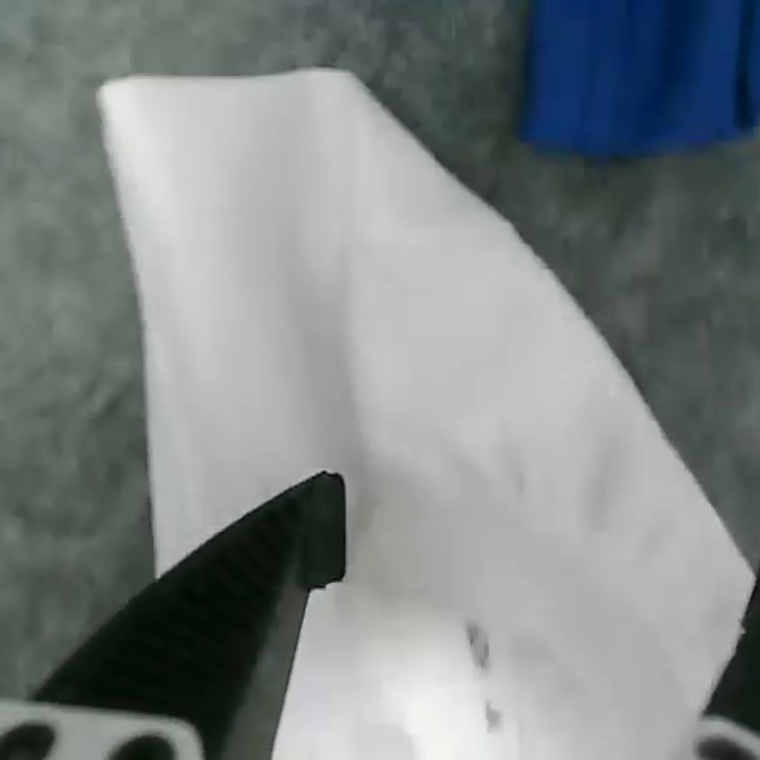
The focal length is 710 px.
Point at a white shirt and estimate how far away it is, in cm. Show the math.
Location: (398, 445)
Endpoints: (149, 450), (637, 391)
Span in pixels = sqrt((637 - 149)^2 + (450 - 391)^2) = 492 px
True span: about 10.1 cm
Distance from the camera = focal length * true span / span in pixels = 710 * 10.1 / 492 = 14.6 cm
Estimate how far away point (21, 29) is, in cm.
12.9
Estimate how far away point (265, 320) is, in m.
0.136
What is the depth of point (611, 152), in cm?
13.5
